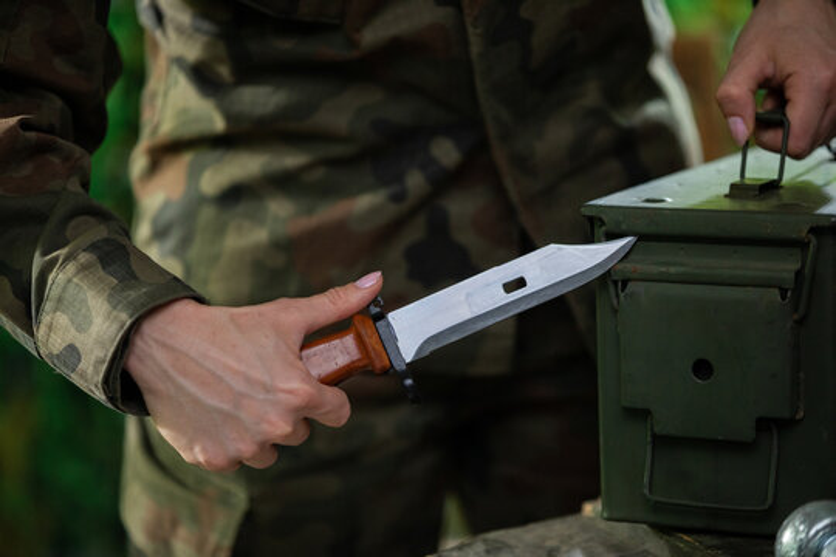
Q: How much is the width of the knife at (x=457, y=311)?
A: Best guess: 0.030 m.
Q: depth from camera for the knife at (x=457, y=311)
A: Around 1.076 m.
